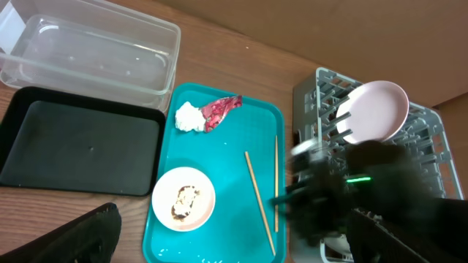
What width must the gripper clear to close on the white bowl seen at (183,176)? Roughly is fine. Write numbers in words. twelve centimetres
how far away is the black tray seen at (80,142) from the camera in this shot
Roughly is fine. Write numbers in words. forty-seven centimetres
